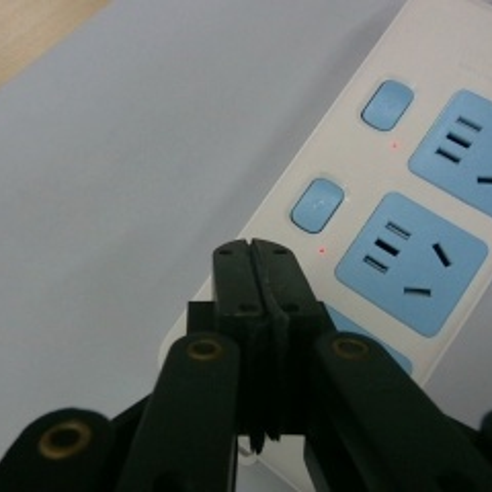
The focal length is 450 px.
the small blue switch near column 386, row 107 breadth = 1.2 cm
